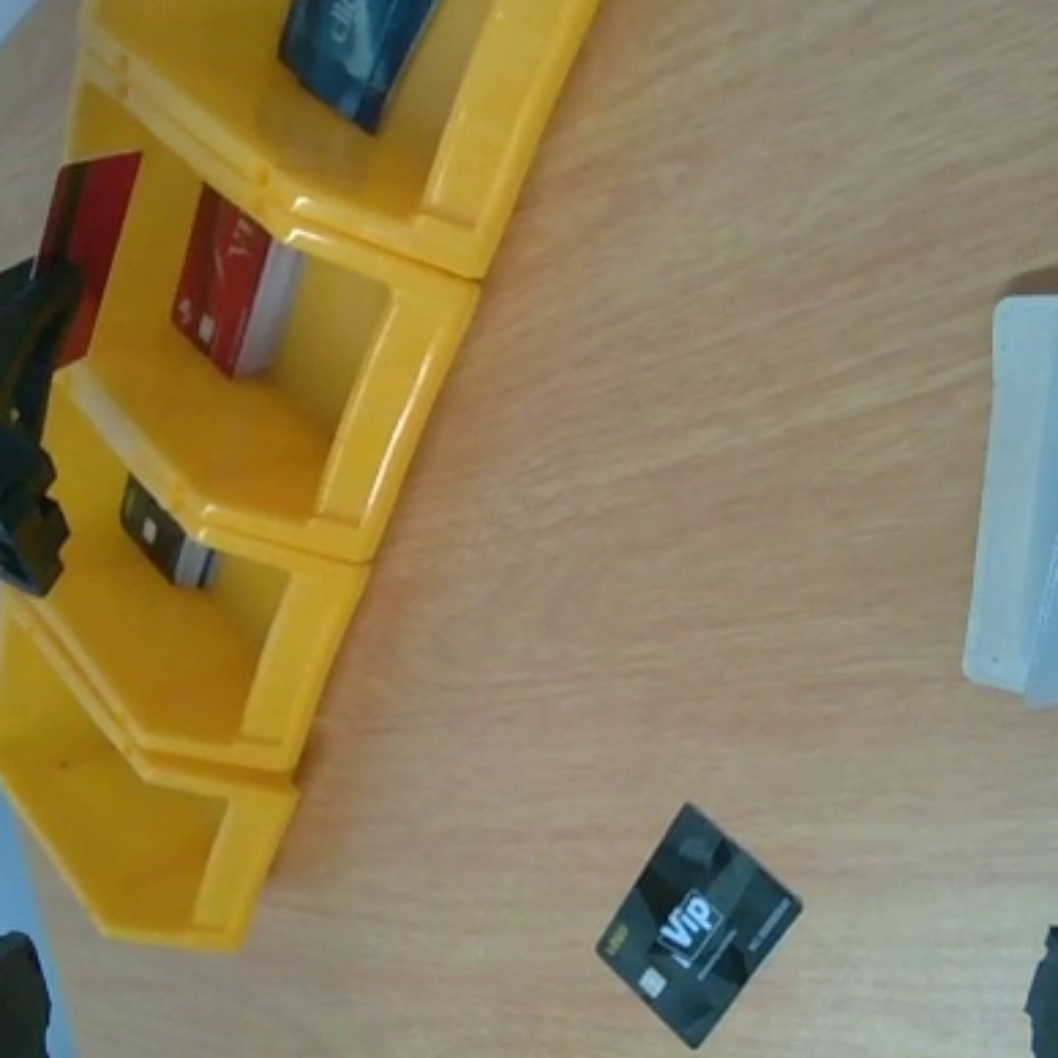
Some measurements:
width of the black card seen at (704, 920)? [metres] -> Approximately 0.052 metres.
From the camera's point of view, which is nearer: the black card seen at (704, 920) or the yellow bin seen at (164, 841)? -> The black card, by the look of it.
